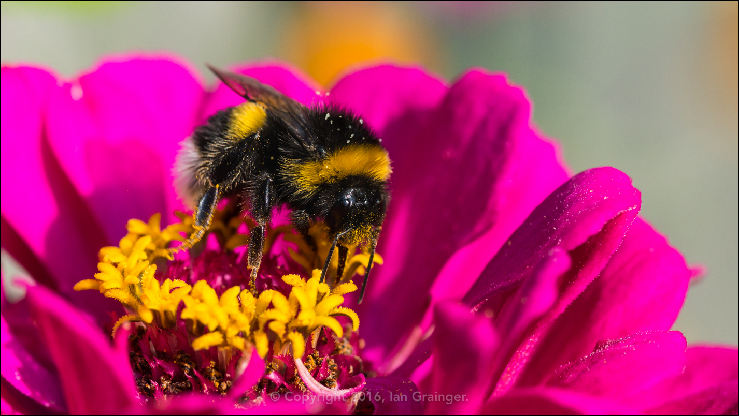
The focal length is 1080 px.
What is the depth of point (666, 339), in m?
0.074
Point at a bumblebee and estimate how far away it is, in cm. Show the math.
Position in the image: (287, 169)
Endpoints: (185, 140), (387, 198)
Apparent span = sqrt((387 - 185)^2 + (198 - 140)^2) = 210 px
Real span ≈ 1.6 cm
Distance = focal length * real span / apparent span = 1080 * 1.6 / 210 = 8.2 cm
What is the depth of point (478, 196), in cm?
9.2
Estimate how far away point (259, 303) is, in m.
0.080
